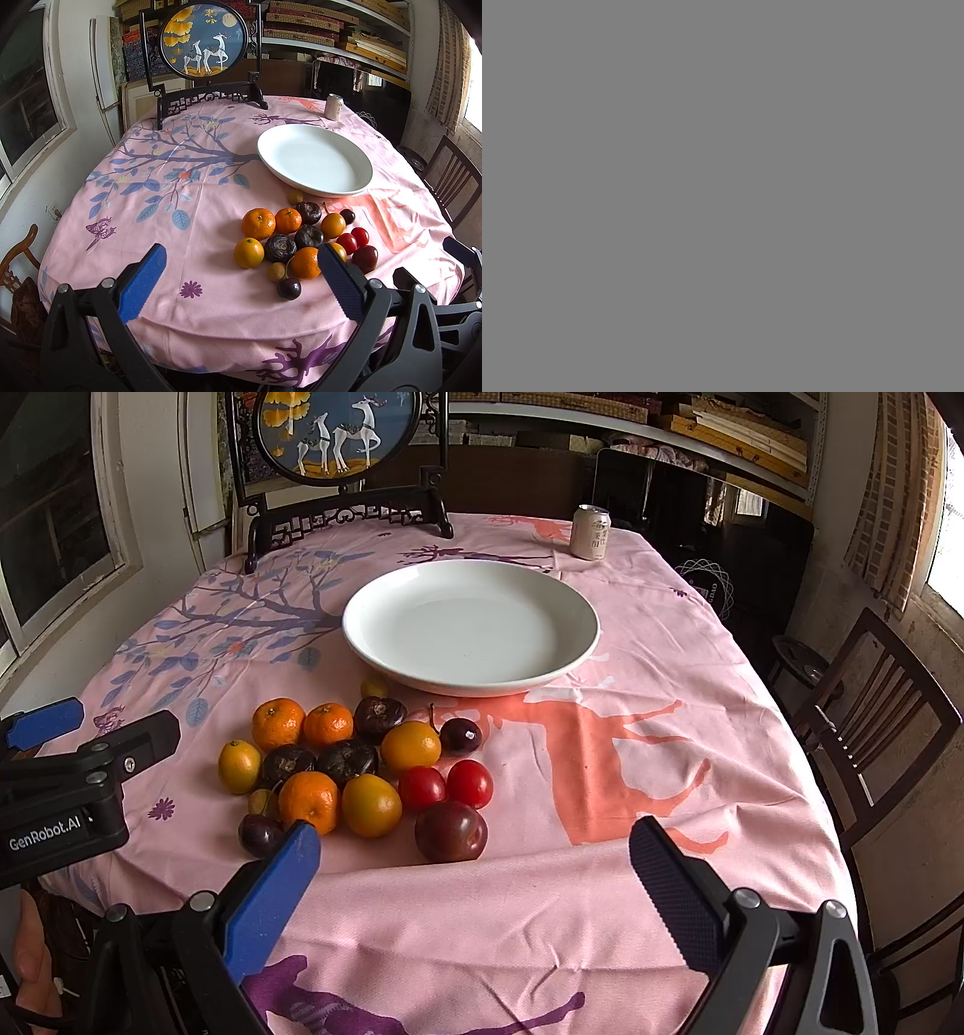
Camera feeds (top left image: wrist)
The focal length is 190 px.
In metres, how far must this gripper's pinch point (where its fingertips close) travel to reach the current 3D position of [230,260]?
0.108

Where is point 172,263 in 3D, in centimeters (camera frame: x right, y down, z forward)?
(-8.9, 9.4, 21.6)

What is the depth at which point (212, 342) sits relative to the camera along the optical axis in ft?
0.448

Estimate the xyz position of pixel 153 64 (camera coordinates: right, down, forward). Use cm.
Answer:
(-71.9, -104.1, 113.5)

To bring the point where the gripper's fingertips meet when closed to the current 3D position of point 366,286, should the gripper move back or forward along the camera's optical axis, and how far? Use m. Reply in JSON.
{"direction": "back", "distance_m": 0.069}

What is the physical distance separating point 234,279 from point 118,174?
347 millimetres

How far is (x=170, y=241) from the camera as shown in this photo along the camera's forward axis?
0.792ft

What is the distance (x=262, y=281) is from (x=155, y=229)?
0.556ft

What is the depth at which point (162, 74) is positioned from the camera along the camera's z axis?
1103mm

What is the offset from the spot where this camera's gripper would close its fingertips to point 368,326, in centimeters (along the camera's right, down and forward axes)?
(4.4, 1.1, -9.2)

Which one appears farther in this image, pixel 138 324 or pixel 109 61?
pixel 109 61

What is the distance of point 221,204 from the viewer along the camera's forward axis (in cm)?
29.3

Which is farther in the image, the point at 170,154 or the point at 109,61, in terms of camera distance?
the point at 109,61

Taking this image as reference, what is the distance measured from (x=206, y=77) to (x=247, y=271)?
0.591 meters

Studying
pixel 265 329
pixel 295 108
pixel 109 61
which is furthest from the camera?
pixel 109 61

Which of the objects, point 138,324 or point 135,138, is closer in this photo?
point 138,324

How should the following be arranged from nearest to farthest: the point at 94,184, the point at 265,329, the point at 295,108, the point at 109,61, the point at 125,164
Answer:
1. the point at 265,329
2. the point at 94,184
3. the point at 125,164
4. the point at 295,108
5. the point at 109,61

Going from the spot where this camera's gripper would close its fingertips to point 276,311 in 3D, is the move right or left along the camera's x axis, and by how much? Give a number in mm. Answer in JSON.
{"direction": "right", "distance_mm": 38}

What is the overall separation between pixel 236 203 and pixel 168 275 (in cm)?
15.2

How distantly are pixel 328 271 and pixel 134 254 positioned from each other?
0.796ft

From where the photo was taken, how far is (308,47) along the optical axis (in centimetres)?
97.4

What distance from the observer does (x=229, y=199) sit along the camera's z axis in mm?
302

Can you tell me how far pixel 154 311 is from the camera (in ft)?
0.529

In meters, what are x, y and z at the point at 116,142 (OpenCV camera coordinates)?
(-1.068, -0.416, 1.289)

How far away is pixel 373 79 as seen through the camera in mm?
1792

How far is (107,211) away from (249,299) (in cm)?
28.6

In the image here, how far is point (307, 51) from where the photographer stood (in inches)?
41.78
